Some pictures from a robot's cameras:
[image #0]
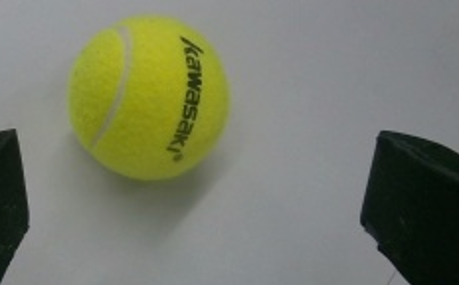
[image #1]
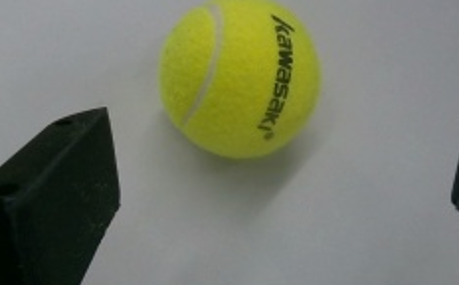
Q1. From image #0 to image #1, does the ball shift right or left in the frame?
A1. right

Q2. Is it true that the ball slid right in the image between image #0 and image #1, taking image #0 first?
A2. yes

